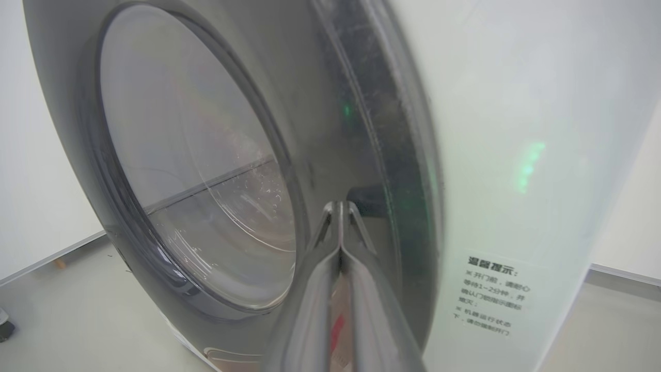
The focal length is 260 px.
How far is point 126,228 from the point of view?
0.31 m

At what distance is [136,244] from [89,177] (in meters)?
0.10

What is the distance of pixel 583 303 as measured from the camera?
1.932 feet

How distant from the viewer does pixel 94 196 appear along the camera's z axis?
0.31 meters

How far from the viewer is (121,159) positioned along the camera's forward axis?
295 mm

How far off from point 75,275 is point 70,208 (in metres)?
0.23

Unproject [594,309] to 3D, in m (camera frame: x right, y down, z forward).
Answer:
(0.632, 0.261, 0.571)

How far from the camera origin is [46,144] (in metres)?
0.74

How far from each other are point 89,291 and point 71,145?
71.3 centimetres

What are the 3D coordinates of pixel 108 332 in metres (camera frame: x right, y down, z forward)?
(-0.552, 0.330, 0.606)

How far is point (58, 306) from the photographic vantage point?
0.69m

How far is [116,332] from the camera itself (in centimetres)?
60.7

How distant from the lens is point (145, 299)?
2.295 feet

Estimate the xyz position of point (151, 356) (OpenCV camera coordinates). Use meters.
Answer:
(-0.400, 0.348, 0.549)

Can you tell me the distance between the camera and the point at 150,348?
22.22 inches

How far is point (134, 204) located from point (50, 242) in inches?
33.75

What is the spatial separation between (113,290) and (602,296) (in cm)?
134.3

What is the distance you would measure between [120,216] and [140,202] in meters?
0.03
